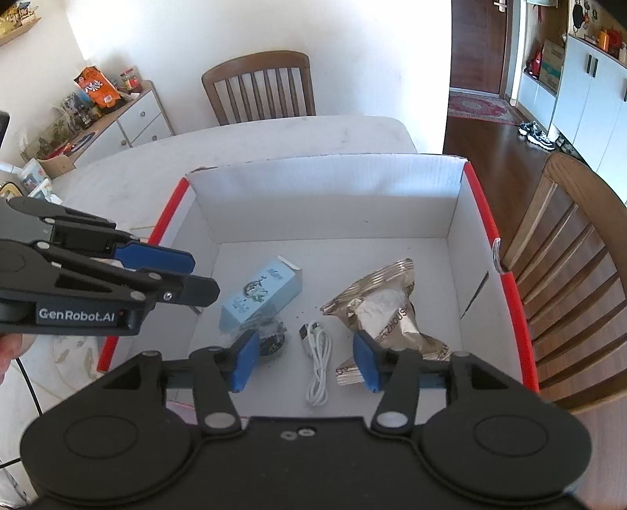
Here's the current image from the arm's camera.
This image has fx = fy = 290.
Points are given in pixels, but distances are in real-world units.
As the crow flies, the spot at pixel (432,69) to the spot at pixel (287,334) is 1150 millimetres.
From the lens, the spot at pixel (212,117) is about 1164 millimetres away.
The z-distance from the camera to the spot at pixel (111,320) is 99 millimetres.
